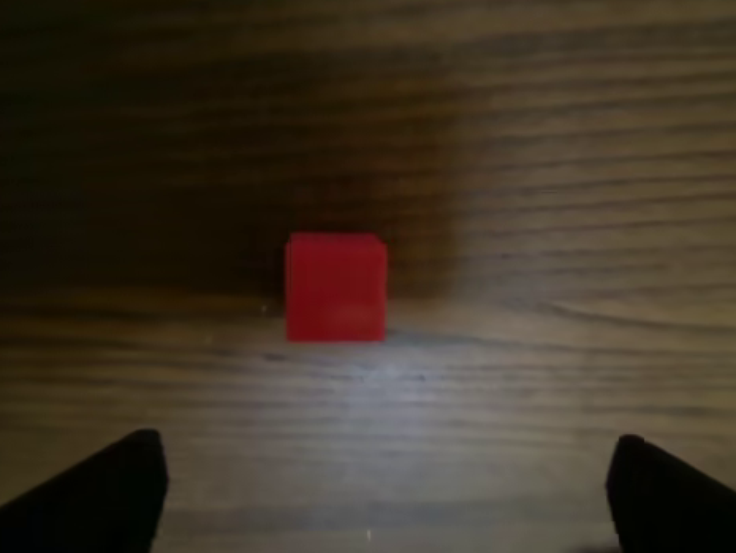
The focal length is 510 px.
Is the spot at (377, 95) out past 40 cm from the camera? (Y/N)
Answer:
N
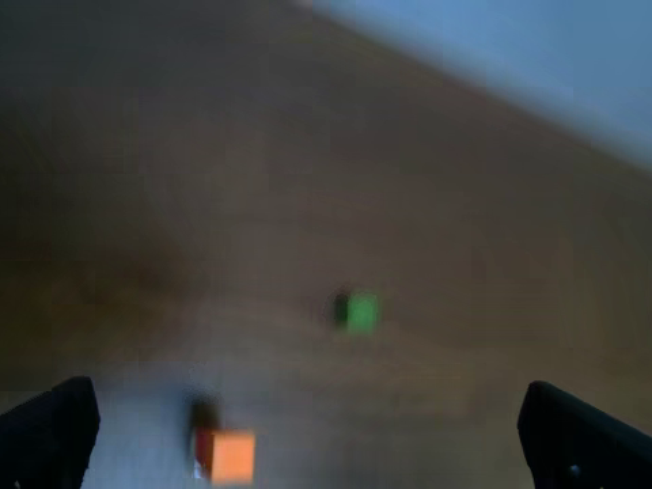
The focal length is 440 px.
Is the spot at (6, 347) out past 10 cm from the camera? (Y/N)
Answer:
Y
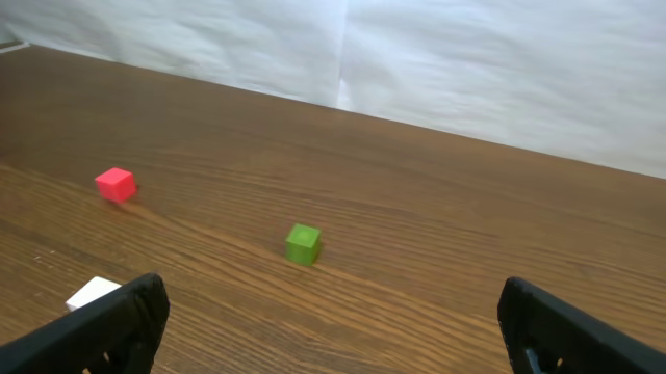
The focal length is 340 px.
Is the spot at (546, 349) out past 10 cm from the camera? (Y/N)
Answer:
N
